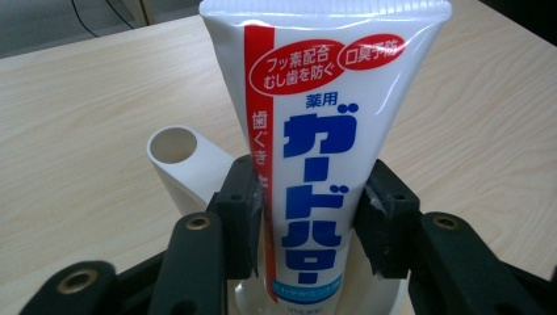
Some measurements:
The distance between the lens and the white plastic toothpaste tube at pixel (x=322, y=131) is 7.0 cm.
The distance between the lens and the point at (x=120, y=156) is 22.6 cm.
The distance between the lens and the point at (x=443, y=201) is 23.4 cm.
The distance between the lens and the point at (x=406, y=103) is 29.4 cm.
